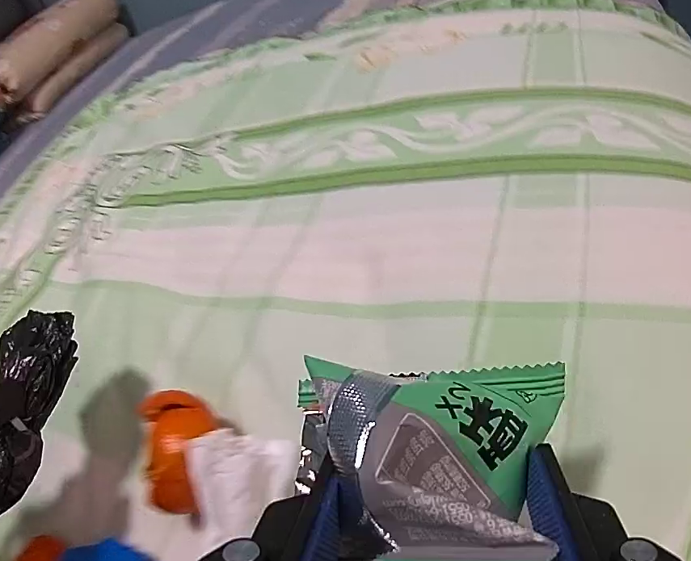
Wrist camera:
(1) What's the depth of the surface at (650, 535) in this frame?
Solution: 12.1 cm
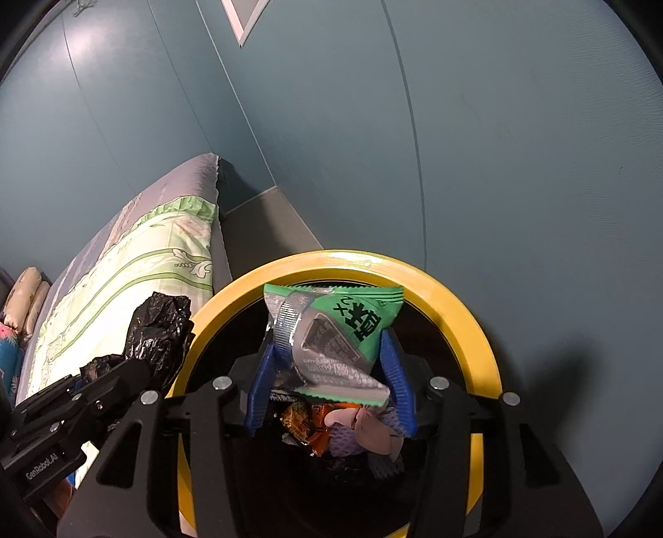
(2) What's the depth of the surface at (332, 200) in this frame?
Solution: 56.8 cm
